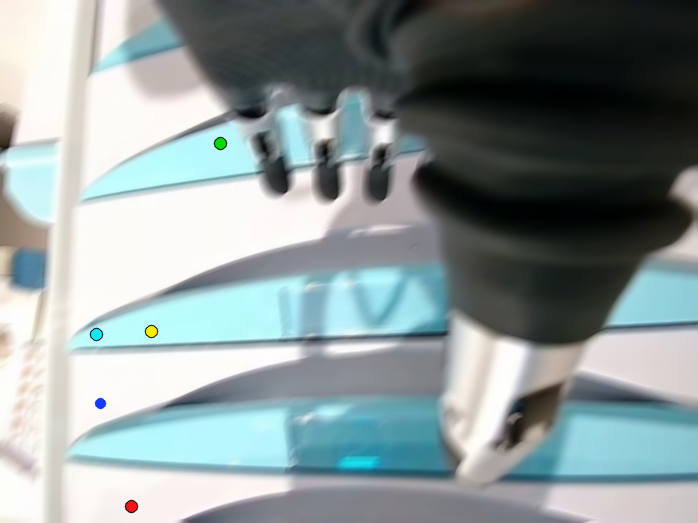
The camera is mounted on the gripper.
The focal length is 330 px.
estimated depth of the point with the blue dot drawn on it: 20.2 cm
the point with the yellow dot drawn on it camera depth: 19.6 cm
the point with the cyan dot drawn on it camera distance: 20.8 cm
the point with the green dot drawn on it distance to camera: 20.9 cm
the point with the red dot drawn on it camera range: 18.0 cm
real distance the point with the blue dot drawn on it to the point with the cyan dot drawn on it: 4.1 cm
